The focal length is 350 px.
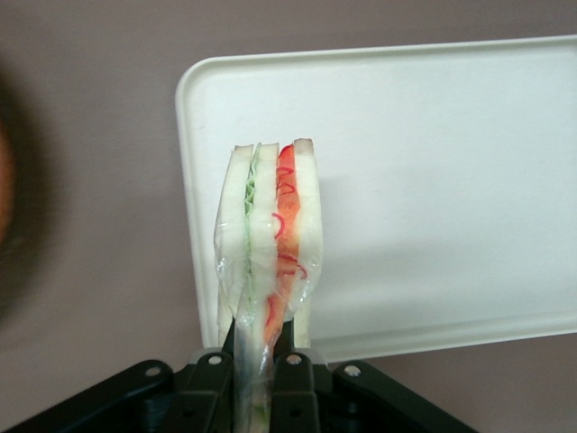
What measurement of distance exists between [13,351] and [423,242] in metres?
0.371

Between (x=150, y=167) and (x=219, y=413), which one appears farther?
(x=150, y=167)

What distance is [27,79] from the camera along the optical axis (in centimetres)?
28.1

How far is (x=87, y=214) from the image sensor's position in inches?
11.58

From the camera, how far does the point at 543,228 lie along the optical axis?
322mm

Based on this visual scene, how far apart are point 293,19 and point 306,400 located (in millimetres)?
296

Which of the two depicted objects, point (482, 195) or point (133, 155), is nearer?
point (133, 155)

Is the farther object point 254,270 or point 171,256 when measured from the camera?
point 171,256

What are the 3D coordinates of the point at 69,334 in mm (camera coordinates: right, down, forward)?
(-193, 99, 303)

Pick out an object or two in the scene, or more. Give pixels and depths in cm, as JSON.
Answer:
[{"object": "sandwich", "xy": [269, 244], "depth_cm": 13.9}]

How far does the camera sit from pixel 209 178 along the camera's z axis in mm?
298

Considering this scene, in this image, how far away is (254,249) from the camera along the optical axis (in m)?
0.138

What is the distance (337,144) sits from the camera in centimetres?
30.3

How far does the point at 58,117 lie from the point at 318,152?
0.713ft

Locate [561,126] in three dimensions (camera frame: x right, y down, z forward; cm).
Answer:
(24.5, -8.6, 31.5)

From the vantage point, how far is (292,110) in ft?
0.976

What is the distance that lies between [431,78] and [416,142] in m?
0.056

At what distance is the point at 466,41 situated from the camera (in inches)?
11.62
